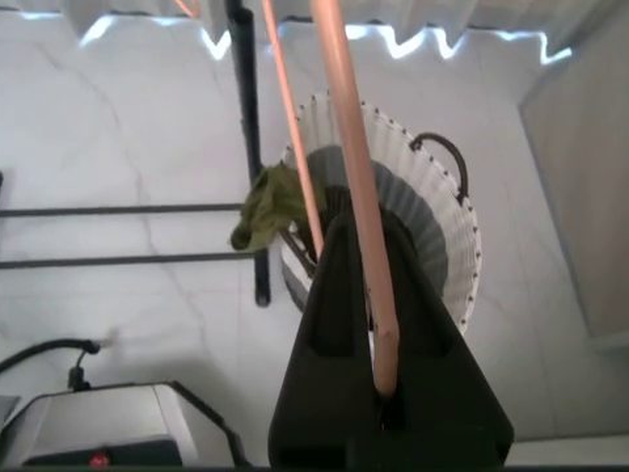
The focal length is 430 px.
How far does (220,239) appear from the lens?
117.1cm

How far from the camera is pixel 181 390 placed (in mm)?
810

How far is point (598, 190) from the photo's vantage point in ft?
3.64

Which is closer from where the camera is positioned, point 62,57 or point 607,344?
point 607,344

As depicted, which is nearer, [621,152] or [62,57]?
[621,152]

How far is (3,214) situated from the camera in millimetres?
1131

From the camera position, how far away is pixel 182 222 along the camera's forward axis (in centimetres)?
117.8

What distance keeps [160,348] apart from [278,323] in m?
0.30

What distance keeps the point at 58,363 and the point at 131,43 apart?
38.04 inches

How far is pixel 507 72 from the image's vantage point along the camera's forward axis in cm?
144.3

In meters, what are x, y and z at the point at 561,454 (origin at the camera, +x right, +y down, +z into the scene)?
(0.551, 0.487, 0.924)

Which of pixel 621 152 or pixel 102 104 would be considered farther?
pixel 102 104

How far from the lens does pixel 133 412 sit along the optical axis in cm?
77.9

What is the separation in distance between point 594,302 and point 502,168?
46.7cm

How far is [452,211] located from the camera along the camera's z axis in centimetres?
80.0

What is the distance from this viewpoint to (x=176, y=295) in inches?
43.79

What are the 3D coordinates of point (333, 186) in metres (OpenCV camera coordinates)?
(0.047, -0.121, 1.059)

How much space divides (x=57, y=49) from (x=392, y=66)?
1056 mm

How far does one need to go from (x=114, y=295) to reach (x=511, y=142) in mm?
1259

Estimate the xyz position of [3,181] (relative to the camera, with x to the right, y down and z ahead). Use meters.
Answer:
(-0.851, -0.149, 1.177)

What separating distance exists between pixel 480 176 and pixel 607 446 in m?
0.77
